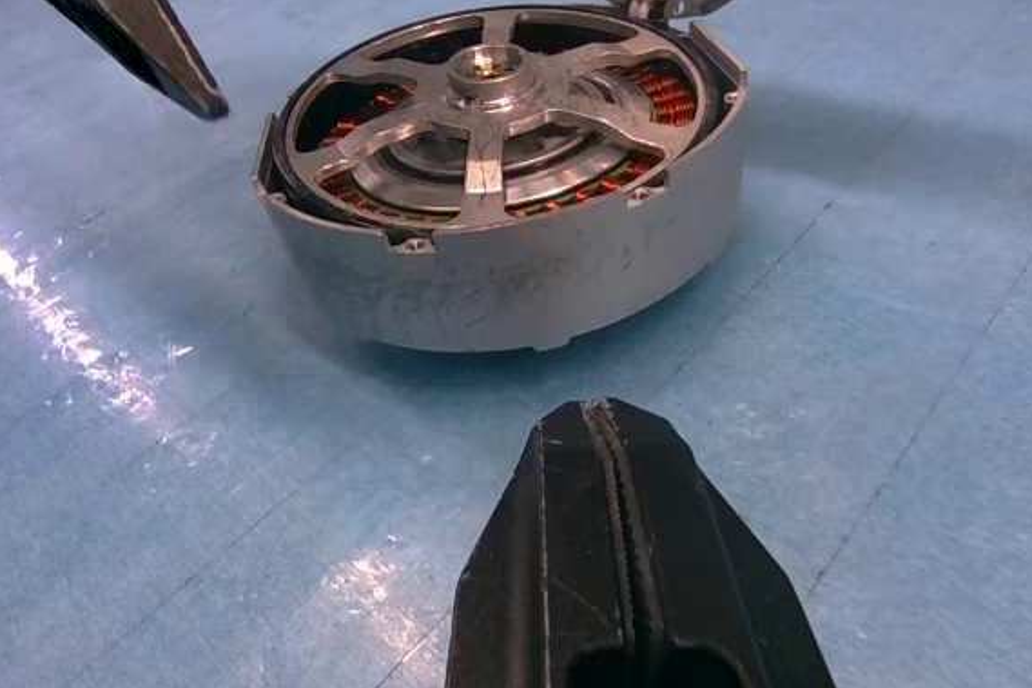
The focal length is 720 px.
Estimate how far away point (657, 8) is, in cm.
16.1
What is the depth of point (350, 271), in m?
0.13
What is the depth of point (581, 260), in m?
0.12
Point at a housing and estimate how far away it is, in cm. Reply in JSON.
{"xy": [499, 280], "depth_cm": 12.1}
